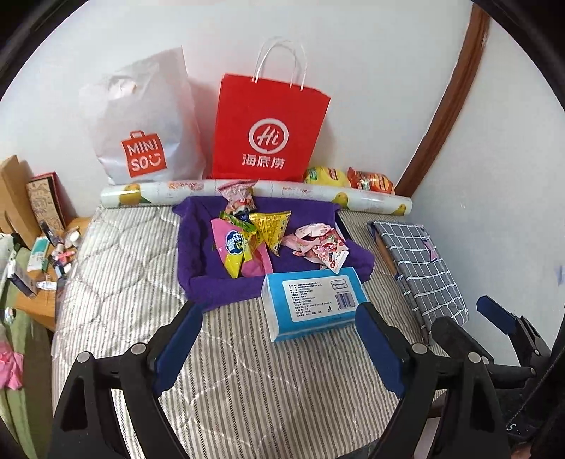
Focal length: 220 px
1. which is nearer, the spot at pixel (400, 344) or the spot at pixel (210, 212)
spot at pixel (400, 344)
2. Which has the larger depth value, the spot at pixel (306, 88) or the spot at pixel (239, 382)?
spot at pixel (306, 88)
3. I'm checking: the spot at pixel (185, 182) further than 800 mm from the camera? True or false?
False
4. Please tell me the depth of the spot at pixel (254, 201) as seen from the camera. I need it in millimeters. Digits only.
461
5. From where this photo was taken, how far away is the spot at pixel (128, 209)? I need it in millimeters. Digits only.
395
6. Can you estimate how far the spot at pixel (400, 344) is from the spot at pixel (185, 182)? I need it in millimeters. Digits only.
451
